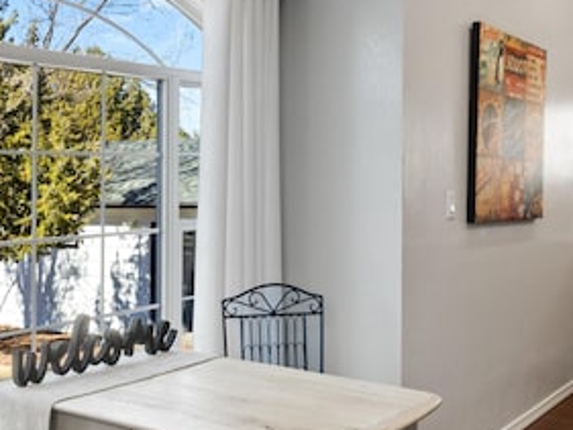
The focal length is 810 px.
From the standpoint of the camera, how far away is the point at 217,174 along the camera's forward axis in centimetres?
314

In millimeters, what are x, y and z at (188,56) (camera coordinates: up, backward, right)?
(656, -3339, -403)

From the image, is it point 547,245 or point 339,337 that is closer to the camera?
point 339,337

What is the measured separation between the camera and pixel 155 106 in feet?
10.6

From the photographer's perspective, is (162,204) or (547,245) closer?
(162,204)

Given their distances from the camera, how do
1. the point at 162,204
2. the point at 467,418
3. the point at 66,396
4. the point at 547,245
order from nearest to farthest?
the point at 66,396 < the point at 162,204 < the point at 467,418 < the point at 547,245

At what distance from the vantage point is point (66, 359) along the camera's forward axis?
2.48 m

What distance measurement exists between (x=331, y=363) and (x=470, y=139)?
1.22m

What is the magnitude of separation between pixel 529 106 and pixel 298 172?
152cm

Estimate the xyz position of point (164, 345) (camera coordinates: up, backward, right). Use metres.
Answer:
(-0.44, -2.78, -0.41)

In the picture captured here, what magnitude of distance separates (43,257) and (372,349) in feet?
4.52

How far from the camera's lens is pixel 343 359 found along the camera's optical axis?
11.3 ft

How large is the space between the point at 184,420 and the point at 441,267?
1807mm

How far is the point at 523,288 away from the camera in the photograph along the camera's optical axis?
4.43 m

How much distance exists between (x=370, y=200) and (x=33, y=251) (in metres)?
1.35

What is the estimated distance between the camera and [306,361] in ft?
11.2

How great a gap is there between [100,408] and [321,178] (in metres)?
1.61

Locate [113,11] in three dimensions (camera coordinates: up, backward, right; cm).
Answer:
(76, -300, -64)

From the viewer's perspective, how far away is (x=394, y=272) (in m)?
3.30

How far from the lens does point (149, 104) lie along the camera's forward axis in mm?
3203

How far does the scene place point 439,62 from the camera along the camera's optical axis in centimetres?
352

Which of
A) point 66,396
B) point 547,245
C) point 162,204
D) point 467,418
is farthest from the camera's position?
point 547,245

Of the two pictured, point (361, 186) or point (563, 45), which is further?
point (563, 45)
